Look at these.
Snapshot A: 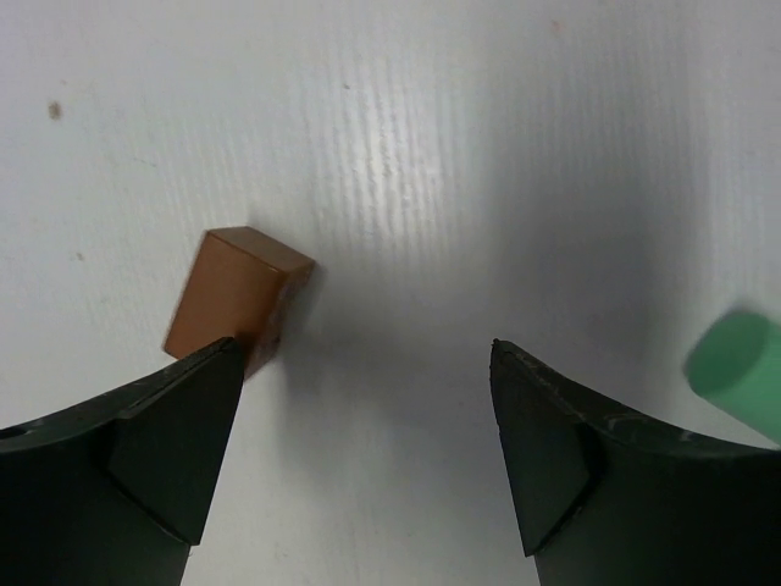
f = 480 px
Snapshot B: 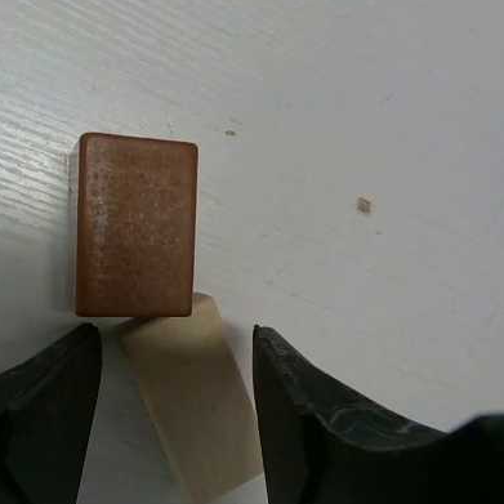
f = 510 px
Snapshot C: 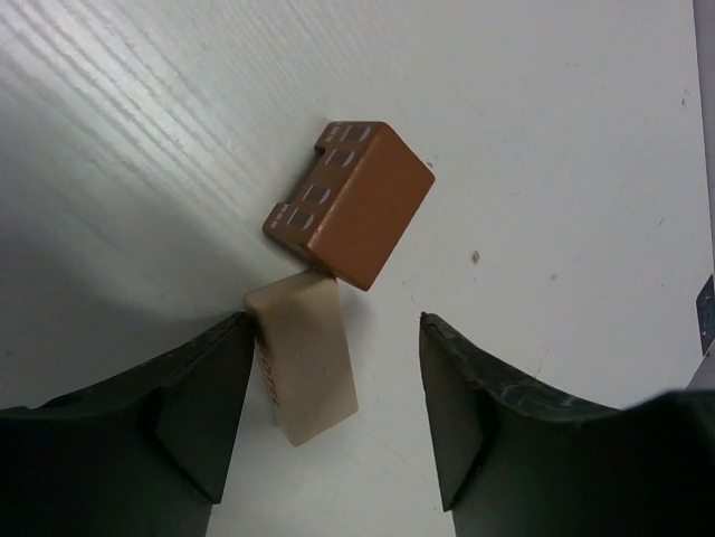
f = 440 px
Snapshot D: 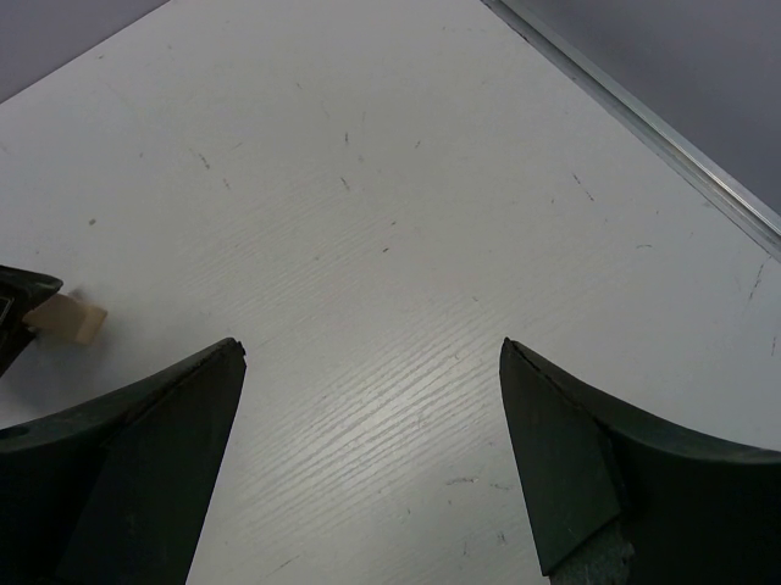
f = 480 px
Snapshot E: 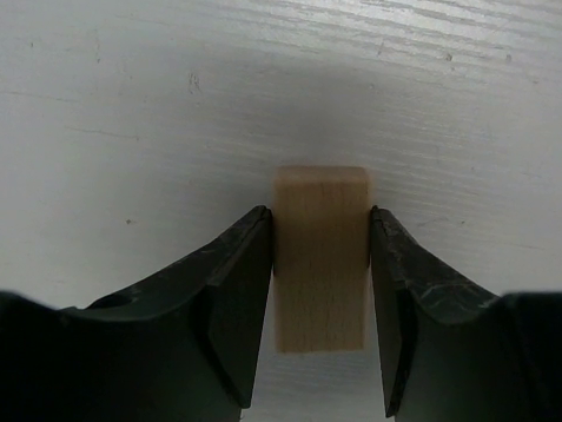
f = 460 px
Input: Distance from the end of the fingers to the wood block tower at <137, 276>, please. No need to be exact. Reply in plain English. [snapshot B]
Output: Distance from the fingertips to the wood block tower at <137, 276>: 0.03 m.
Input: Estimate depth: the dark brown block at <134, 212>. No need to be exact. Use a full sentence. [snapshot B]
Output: The distance between the lens and the dark brown block at <134, 212> is 0.12 m.
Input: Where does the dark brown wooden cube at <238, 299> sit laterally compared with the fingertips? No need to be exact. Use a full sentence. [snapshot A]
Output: With respect to the gripper tips, the lateral displacement of the dark brown wooden cube at <238, 299> is 0.04 m to the left.
